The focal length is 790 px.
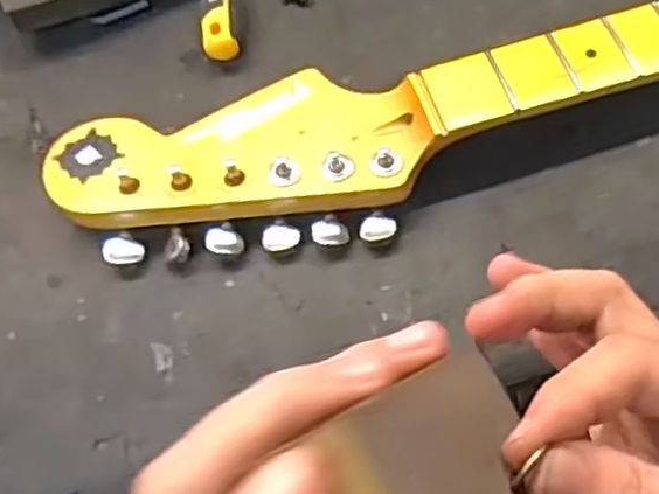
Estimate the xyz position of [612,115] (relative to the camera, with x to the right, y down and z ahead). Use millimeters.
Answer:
(149, -70, 396)

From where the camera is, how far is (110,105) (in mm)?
462

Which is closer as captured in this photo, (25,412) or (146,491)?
(146,491)

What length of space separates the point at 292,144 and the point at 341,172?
30 millimetres

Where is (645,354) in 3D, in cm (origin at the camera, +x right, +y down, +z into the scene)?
(9.5, 3.3, 22.5)

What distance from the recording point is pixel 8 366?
40.1 centimetres

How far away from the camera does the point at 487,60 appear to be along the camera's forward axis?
393mm

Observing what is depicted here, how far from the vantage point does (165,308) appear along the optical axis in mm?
401

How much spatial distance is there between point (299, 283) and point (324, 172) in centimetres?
5.5

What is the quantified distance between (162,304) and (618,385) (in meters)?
0.242

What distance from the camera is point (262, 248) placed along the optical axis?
40.2 cm

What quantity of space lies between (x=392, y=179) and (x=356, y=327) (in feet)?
0.238

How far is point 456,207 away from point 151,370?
0.160m

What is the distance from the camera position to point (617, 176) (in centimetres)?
39.0

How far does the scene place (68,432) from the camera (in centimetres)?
38.1

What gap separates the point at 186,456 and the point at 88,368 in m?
0.212

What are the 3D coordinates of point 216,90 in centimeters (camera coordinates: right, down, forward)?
(-5.7, -8.5, 45.8)

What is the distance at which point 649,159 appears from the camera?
393mm

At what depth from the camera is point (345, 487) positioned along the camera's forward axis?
16.1 cm
